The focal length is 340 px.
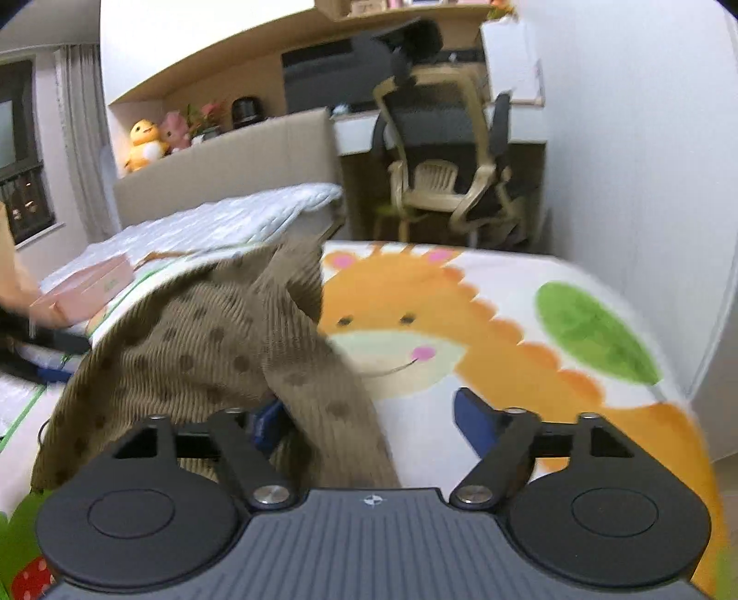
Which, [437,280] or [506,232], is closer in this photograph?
[437,280]

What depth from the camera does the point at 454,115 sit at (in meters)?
1.239

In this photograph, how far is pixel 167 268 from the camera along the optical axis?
23.93 inches

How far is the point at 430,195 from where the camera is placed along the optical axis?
1.210m

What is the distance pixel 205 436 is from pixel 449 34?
2154mm

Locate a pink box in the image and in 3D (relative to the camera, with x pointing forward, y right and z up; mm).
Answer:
(88, 286), at (487, -548, 48)

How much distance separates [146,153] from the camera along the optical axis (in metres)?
1.685

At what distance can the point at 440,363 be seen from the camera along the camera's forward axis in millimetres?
250

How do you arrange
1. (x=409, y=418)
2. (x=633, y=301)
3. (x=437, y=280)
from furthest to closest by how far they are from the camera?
(x=633, y=301)
(x=437, y=280)
(x=409, y=418)

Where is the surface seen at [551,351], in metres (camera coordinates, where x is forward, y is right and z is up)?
(0.238, 0.137, -0.031)

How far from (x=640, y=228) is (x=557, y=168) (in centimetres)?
69.9

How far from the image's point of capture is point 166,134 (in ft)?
5.961

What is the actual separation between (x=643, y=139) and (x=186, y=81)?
246.2 cm

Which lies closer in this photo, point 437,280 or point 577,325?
point 577,325

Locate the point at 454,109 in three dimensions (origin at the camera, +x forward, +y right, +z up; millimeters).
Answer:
(1224, 335, 843)

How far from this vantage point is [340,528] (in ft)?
0.157

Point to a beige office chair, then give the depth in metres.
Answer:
[443,153], 1.237 metres

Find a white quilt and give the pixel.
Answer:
(222,222)

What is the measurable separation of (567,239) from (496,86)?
0.774 m

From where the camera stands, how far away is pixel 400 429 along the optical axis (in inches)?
7.89
